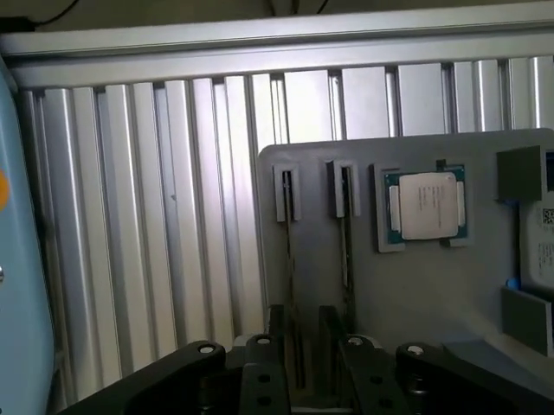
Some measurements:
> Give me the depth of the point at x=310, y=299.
~9.0 inches
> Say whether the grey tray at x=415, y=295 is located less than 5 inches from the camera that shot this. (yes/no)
No
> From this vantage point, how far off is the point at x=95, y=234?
~9.0 inches
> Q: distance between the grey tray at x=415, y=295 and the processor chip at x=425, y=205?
~2.5 inches
